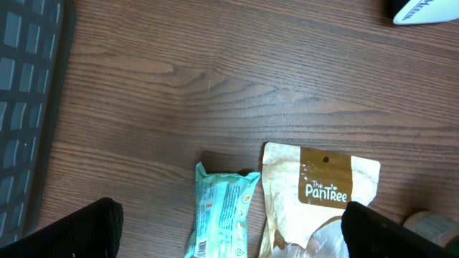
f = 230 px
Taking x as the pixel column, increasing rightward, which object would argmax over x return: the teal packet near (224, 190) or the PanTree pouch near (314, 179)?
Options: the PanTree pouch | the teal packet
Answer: the PanTree pouch
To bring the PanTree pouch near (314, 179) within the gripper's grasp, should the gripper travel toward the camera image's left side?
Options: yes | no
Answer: no
